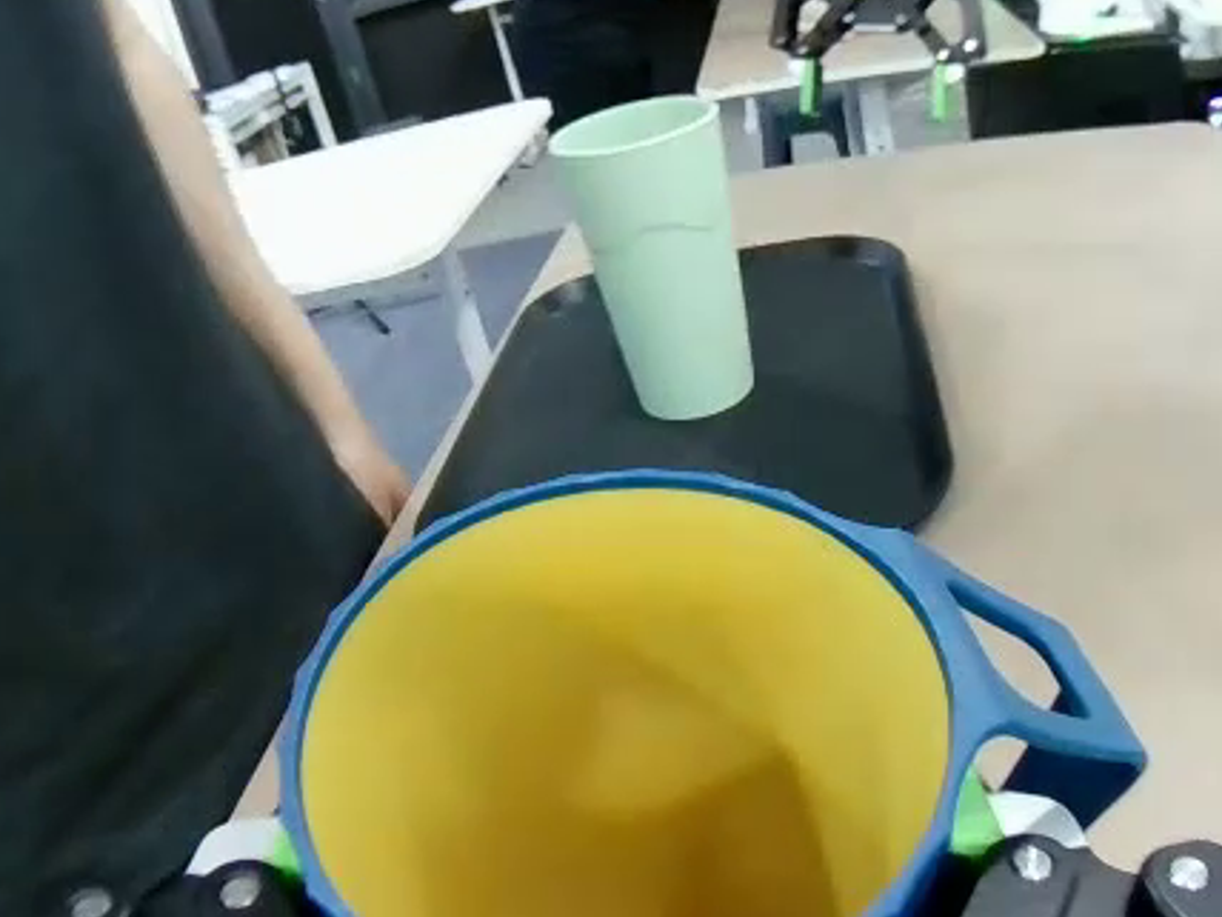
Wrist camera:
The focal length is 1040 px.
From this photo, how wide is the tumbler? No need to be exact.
To grasp the tumbler, the gripper must open about 72mm.
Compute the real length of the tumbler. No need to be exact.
The estimated length of the tumbler is 176mm.
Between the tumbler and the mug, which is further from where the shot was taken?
From the camera's viewpoint, the farther of the mug and the tumbler is the tumbler.
